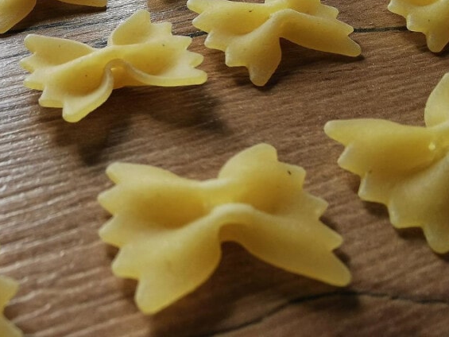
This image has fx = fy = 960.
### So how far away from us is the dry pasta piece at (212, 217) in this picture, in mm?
Around 142 mm.

